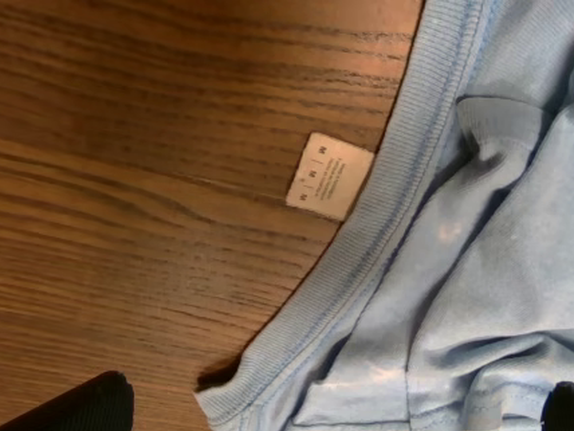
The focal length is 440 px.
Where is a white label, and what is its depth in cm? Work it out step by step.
Position in the image: (334, 165)
Opposite edges: (316, 212), (343, 142)
Size in the image = √((343 − 316)² + (212 − 142)²) = 75 px
True size ≈ 2.6 cm
Distance from the camera = focal length × true size / size in the image = 440 × 2.6 / 75 = 15.3 cm
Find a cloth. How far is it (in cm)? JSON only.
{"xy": [546, 257], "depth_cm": 16.5}
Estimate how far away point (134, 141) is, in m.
0.139
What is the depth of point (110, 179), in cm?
14.5
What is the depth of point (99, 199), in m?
0.148
